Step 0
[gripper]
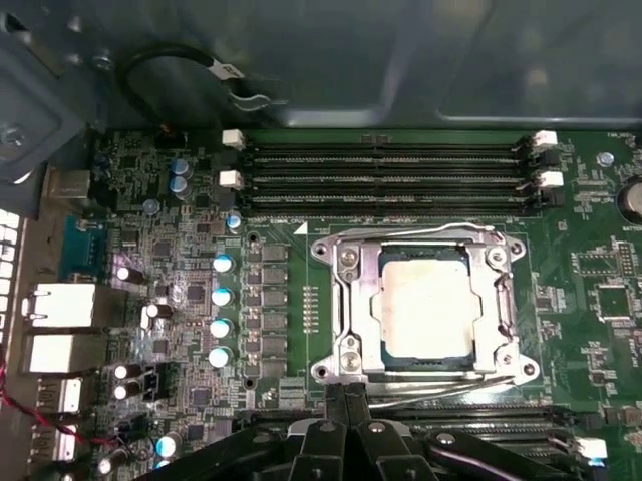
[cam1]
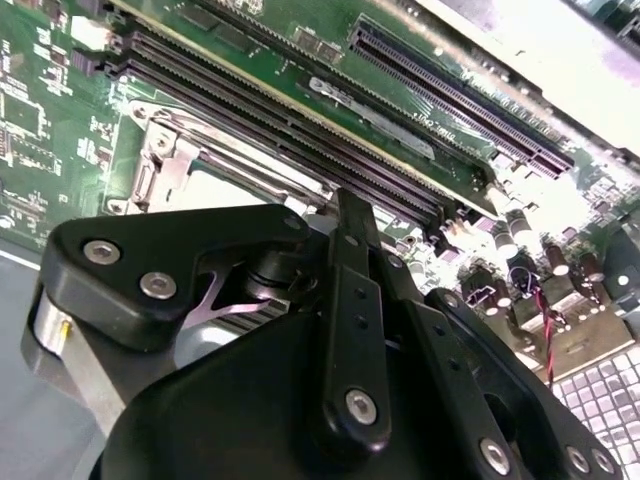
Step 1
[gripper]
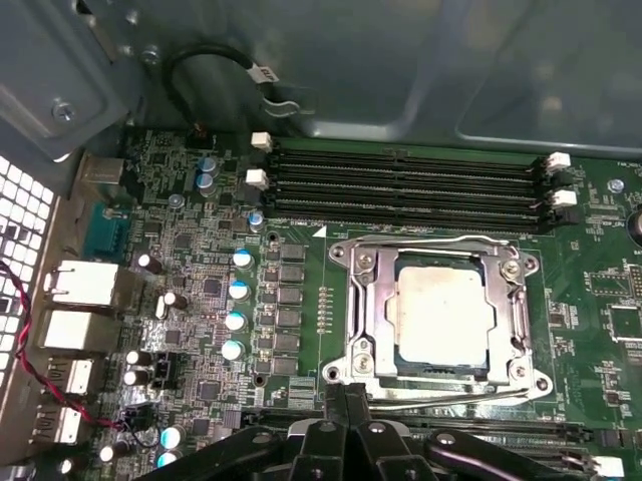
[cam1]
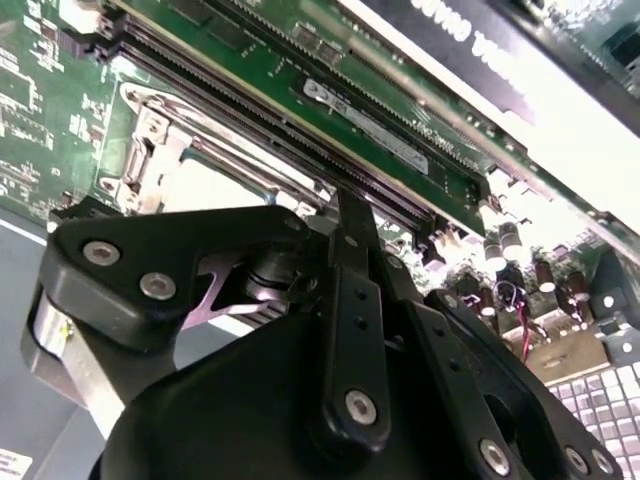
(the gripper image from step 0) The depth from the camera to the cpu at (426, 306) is 180 mm.
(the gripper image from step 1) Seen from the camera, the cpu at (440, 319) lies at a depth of 180 mm.
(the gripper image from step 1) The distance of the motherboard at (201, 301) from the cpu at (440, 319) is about 111 mm.
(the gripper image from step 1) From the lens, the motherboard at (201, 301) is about 187 mm away.
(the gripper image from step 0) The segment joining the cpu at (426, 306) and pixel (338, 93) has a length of 105 mm.
